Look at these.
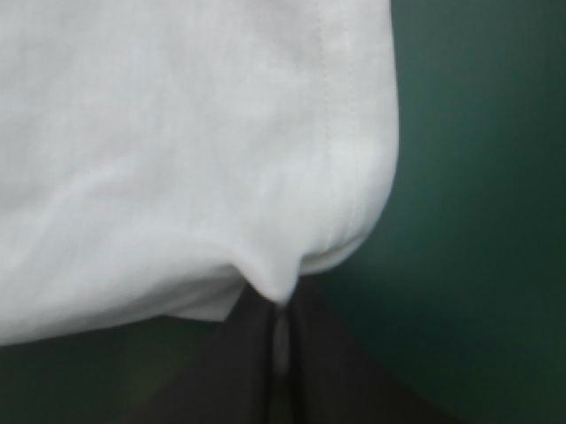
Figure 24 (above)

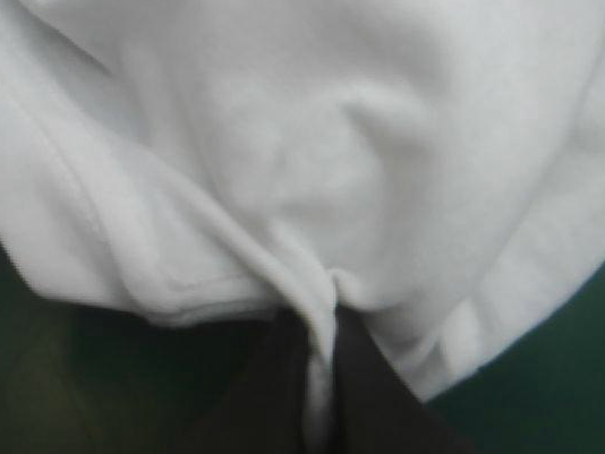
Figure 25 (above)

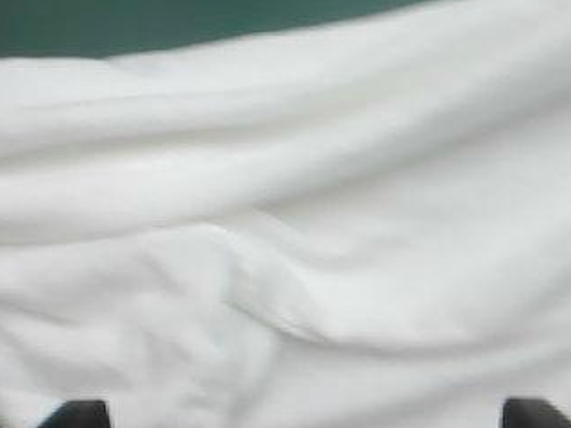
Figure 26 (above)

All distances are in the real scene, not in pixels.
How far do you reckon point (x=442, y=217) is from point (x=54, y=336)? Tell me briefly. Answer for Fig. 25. Looks like 3.4 inches.
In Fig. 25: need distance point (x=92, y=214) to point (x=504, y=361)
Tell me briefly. Best guess: 3.6 inches.
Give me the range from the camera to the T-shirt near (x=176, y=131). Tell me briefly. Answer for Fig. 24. That's 4.5 inches.
